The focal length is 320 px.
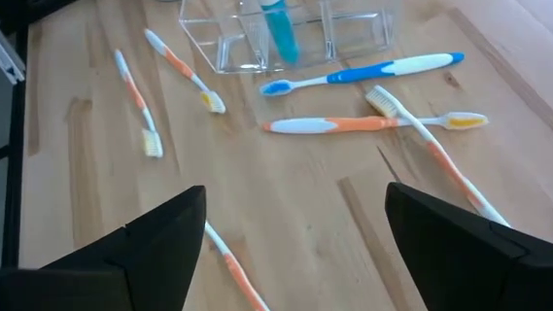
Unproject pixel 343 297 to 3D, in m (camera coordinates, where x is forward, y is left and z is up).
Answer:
(0.233, -0.049, -0.103)

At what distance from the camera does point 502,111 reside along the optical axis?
9.93 inches

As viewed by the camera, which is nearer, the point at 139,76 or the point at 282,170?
the point at 282,170

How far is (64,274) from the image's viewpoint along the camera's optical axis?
0.044 metres

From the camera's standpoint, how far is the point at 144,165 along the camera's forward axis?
0.317m

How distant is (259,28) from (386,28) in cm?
13.3

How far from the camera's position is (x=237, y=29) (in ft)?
1.160

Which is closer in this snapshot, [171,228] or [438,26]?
[171,228]

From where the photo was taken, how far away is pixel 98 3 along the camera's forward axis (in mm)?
441

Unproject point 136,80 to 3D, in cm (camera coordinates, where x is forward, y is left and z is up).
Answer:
(36.5, 16.4, 8.8)

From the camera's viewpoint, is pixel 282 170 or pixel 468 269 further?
pixel 282 170

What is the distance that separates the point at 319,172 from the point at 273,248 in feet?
0.240

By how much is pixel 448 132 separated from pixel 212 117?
21.5 cm

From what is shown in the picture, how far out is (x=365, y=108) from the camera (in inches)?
11.09

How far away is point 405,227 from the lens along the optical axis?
10.4 centimetres

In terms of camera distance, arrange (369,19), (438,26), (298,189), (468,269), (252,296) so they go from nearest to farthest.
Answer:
(468,269)
(252,296)
(298,189)
(438,26)
(369,19)

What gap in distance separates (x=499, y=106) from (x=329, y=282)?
0.639ft

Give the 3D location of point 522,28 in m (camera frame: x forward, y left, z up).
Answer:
(0.273, -0.215, 0.111)

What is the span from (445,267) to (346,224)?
171mm

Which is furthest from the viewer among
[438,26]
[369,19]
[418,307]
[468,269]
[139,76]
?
[139,76]

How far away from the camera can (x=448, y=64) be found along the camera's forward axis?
0.277 meters

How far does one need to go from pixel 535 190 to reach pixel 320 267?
0.165 m

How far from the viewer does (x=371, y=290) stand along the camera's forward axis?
230mm
